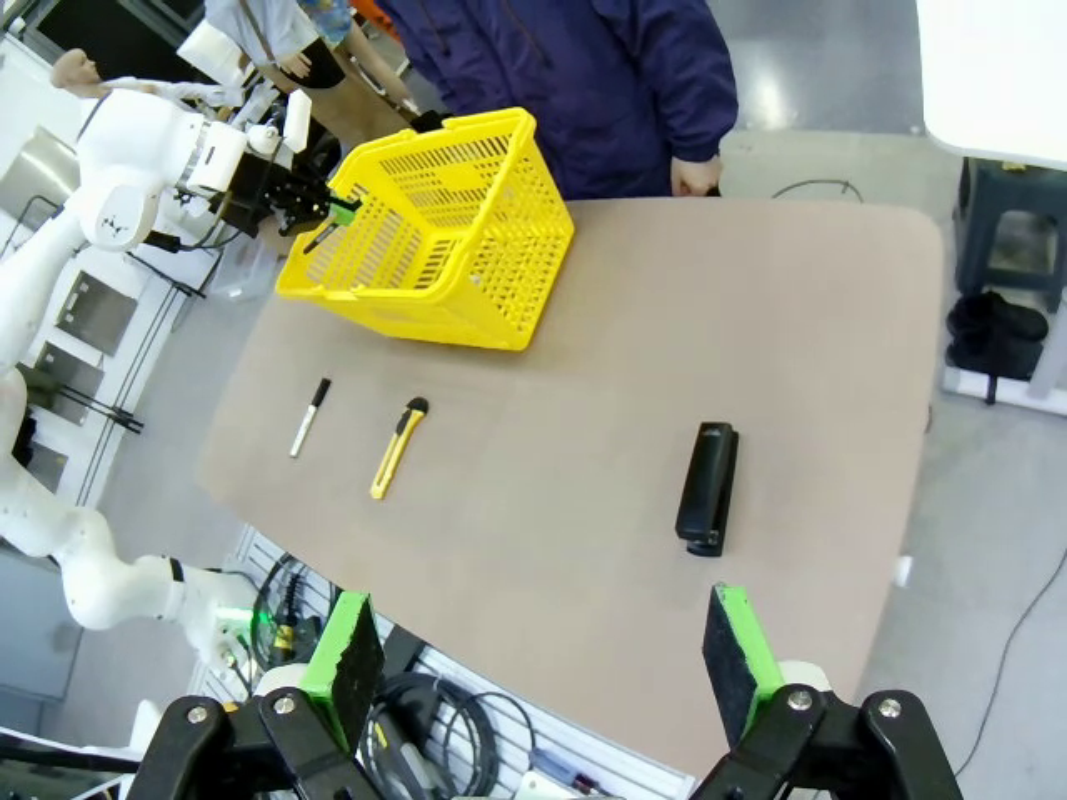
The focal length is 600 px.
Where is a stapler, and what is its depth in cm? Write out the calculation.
Position in the image: (709, 485)
Endpoints: (684, 485), (731, 492)
Size in pixels = sqrt((731 - 684)**2 + (492 - 485)**2) = 48 px
Physical size ~ 4.2 cm
Depth = focal length * physical size / size in pixels = 600 * 4.2 / 48 = 52.5 cm
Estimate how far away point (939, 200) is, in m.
1.399
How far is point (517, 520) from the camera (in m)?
0.647
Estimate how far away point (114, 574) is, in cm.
78.3
